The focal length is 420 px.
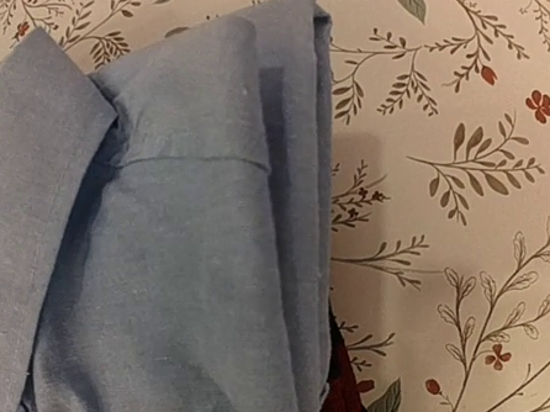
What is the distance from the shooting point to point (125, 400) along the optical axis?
9.5 centimetres

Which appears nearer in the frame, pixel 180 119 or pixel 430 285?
pixel 180 119

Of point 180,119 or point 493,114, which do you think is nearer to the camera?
point 180,119

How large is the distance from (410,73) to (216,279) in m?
0.151

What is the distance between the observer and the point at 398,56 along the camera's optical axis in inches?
7.60

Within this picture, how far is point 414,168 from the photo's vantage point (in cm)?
18.2

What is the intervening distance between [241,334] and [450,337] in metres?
0.121

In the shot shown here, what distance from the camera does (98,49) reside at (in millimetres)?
219

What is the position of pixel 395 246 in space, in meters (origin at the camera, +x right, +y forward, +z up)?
(0.052, 0.178, -0.017)

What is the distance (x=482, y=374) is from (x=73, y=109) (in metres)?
0.188

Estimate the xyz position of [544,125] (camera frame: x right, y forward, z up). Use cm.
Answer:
(13.3, 17.7, 4.1)

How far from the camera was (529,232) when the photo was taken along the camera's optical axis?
170 millimetres

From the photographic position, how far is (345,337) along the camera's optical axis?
0.174m

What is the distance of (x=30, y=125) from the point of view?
0.102 meters

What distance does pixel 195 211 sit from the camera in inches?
3.65

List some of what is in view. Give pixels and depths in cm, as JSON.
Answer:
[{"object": "blue cloth", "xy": [162, 299], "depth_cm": 9.7}]

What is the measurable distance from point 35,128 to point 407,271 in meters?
0.152

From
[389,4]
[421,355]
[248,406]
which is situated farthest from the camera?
[389,4]
